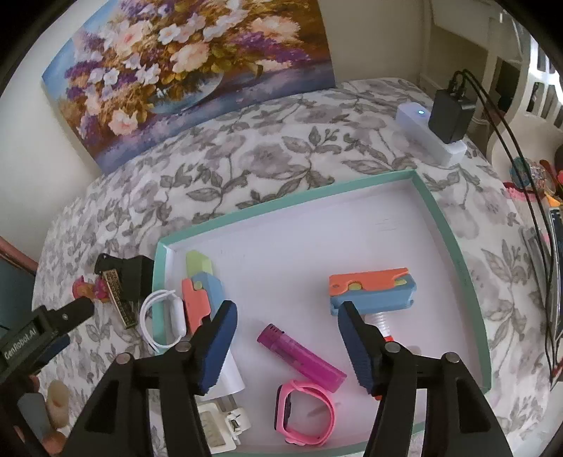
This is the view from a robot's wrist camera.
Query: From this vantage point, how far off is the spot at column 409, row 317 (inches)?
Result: 6.2 inches
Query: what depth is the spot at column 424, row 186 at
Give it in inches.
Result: 6.8 inches
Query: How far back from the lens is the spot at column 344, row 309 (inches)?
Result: 4.0 inches
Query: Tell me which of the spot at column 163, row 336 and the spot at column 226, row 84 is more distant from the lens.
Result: The spot at column 226, row 84
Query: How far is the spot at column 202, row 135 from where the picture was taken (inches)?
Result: 13.1 inches
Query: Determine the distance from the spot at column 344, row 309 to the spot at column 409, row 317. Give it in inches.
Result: 4.0 inches
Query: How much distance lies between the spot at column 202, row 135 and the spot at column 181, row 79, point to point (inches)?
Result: 5.0 inches
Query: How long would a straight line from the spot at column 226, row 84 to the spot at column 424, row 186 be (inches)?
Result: 14.2 inches
